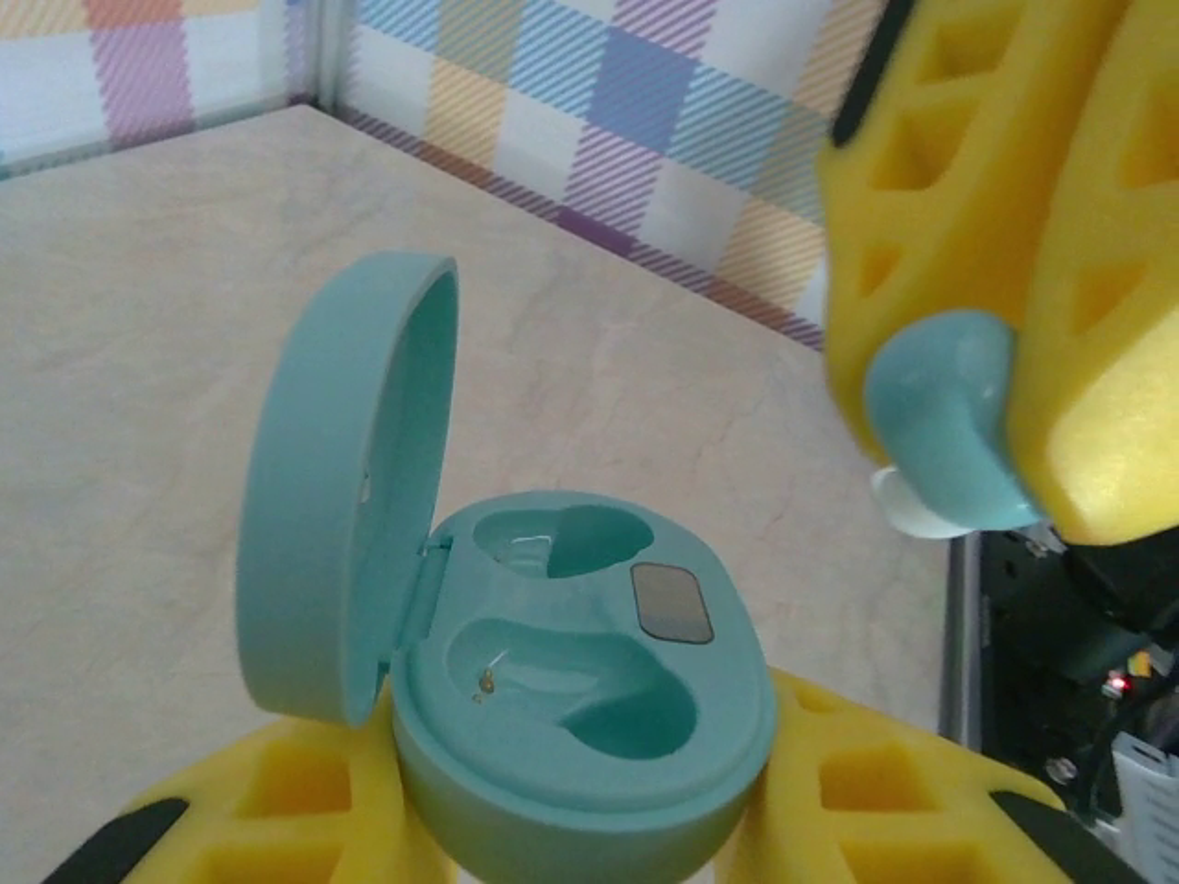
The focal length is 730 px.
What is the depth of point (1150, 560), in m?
0.35
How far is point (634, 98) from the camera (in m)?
0.68
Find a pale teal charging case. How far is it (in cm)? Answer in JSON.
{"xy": [562, 639], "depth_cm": 7.8}
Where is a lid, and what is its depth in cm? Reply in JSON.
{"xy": [345, 461], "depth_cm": 4.8}
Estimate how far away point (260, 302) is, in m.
0.49
